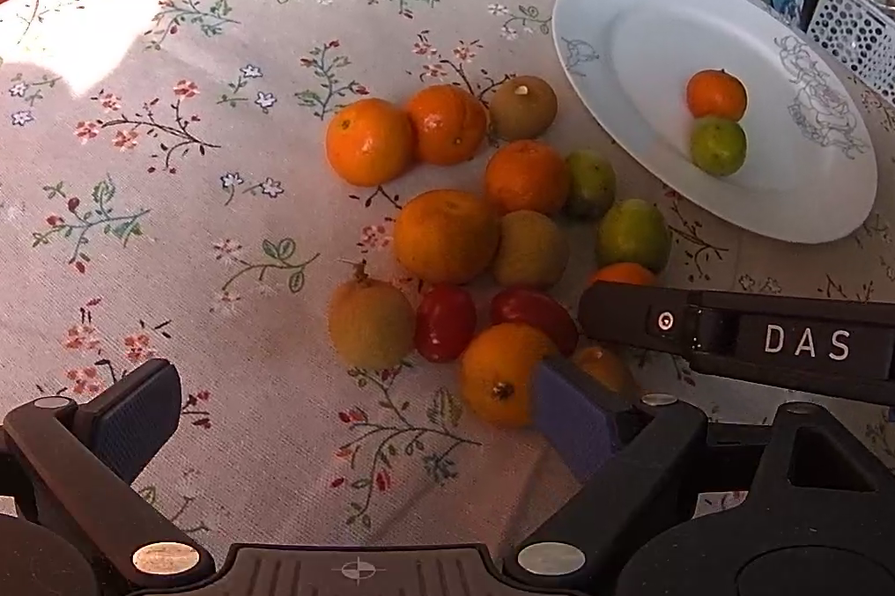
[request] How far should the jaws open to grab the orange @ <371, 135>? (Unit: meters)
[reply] Something like 0.033 m.
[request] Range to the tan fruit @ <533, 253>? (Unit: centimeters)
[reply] 21.5 cm or so.
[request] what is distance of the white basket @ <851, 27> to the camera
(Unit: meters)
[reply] I'd estimate 0.984 m.
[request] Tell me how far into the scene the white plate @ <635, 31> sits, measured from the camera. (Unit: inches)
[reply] I'd estimate 13.2 in.
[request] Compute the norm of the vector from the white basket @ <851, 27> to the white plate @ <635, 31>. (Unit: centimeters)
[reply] roughly 106.2 cm
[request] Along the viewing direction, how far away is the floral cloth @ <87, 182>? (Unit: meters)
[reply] Close to 0.232 m.
